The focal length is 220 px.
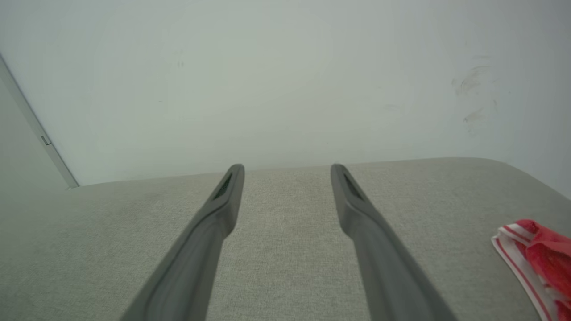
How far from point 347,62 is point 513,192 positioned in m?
0.412

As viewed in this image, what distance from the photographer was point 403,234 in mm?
262

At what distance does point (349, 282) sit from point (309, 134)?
46.0 centimetres

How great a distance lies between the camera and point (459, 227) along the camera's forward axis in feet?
0.851

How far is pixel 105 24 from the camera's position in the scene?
1.924 ft

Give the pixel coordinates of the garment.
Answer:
(542, 262)

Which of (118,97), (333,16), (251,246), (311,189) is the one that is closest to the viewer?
(251,246)

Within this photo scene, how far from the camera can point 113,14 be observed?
57.2 cm

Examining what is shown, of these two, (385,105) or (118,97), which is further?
(118,97)

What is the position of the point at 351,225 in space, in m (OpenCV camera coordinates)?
(0.025, 0.025, 0.082)

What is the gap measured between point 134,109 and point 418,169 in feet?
2.631

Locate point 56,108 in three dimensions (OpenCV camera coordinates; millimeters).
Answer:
(-805, -180, 735)

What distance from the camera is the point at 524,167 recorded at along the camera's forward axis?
1.901ft

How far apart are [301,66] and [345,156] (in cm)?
28.2

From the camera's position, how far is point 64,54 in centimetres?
64.3

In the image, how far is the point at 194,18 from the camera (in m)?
0.547

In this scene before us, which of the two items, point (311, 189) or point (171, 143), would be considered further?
point (171, 143)

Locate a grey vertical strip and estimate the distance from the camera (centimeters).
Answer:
[39,138], 77.2 centimeters

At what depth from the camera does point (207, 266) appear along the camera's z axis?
0.217ft
